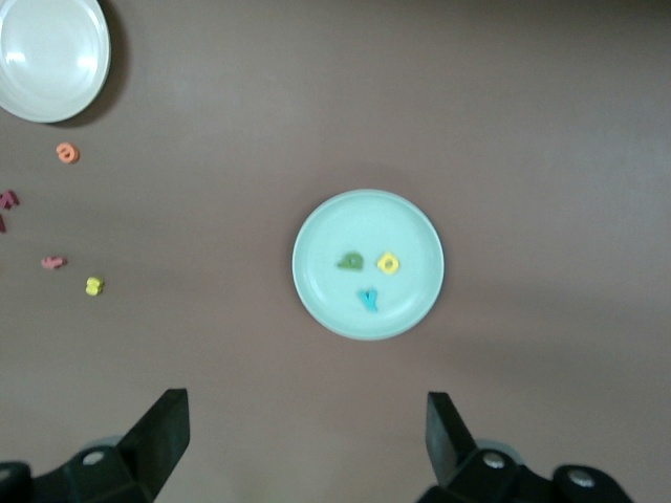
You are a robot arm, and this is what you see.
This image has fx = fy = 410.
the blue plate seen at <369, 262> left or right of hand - right
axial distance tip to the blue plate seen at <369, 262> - 39.0 centimetres
